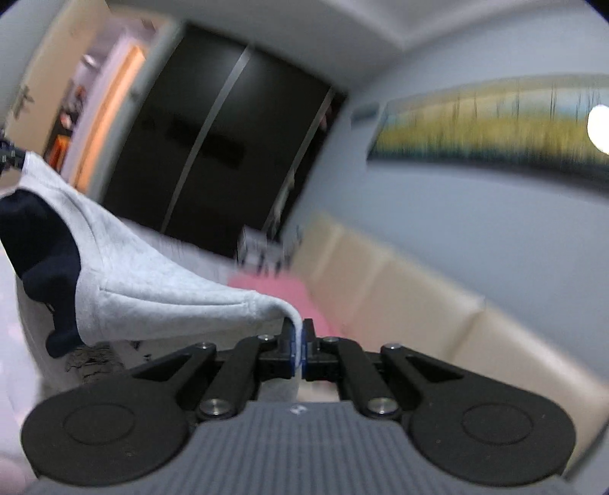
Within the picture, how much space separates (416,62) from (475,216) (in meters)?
1.335

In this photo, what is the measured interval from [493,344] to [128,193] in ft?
9.128

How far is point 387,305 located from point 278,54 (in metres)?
2.485

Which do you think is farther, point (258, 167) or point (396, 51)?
point (258, 167)

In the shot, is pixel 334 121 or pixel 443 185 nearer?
pixel 443 185

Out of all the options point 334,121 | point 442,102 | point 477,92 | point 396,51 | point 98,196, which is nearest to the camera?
point 477,92

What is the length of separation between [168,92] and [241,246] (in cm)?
159.7

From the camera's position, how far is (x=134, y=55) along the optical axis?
241.8 centimetres

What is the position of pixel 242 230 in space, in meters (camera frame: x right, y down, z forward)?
(-0.589, -0.242, 2.634)

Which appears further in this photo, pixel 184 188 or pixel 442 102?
pixel 184 188

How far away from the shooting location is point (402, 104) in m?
1.536

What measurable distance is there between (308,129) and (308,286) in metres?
1.692

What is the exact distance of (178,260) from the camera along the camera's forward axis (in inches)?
58.12

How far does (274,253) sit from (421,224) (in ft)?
3.915

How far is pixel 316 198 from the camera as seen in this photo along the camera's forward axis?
7.911 feet

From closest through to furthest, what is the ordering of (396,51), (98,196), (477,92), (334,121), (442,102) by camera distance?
(477,92), (442,102), (396,51), (98,196), (334,121)

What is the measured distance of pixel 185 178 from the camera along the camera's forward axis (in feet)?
7.706

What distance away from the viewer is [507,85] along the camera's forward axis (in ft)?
2.553

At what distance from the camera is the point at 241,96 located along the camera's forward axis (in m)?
2.265

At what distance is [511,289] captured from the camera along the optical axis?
68.0 centimetres

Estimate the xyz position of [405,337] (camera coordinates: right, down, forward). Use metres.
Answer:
(0.339, 0.273, 0.877)

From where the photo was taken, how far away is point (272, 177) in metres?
2.617

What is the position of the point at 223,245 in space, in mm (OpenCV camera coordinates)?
(-774, -109, 2609)
